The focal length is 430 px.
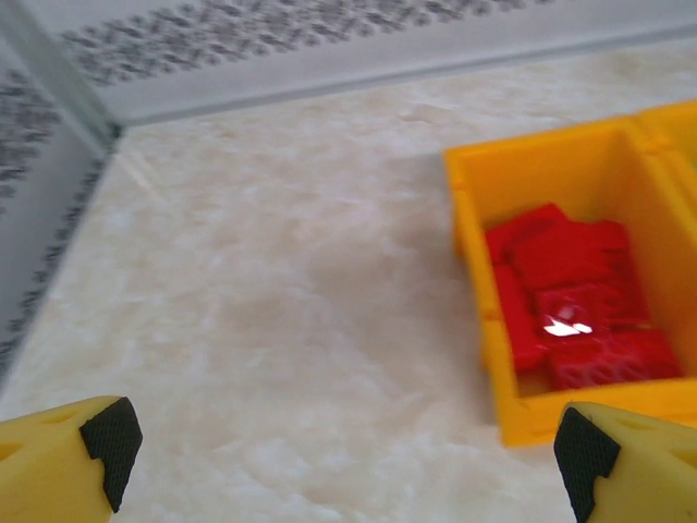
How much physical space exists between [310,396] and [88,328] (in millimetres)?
221

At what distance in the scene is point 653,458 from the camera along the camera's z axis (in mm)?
66

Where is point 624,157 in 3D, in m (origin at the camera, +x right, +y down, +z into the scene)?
(0.180, -0.069, 0.270)

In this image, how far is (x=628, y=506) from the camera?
0.071 meters

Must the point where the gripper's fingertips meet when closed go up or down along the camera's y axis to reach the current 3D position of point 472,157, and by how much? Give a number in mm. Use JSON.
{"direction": "up", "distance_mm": 106}

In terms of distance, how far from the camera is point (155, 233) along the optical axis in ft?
1.389

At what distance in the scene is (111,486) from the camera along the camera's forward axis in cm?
8.6

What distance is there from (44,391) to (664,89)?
59.4 cm

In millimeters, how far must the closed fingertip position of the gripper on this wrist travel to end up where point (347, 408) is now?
205

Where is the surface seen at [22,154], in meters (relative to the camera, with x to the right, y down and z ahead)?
(-0.354, -0.123, 0.470)

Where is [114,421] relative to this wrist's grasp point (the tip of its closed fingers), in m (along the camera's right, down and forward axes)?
(-0.047, -0.003, -0.007)

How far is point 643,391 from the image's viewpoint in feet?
0.708

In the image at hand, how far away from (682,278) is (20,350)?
51.4 cm

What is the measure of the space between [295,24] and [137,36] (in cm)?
18.1

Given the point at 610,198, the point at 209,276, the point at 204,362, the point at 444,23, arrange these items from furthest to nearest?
the point at 444,23 → the point at 209,276 → the point at 204,362 → the point at 610,198

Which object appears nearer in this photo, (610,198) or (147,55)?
(610,198)

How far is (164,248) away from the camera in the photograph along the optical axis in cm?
40.9

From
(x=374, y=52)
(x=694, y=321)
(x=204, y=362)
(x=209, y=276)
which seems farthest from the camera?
(x=374, y=52)

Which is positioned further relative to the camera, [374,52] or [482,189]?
[374,52]

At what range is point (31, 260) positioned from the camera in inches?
18.23

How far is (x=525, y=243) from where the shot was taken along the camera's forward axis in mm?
279

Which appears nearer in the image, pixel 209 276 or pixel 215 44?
pixel 209 276

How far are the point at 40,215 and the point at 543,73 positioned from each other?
562 millimetres

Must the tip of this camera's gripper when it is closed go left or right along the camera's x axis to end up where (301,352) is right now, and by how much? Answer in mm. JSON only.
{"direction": "left", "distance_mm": 31}

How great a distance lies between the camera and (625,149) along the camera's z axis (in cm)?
26.7

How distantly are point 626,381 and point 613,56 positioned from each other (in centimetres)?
33.5

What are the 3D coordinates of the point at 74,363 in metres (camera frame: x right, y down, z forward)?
(-0.226, 0.083, 0.360)
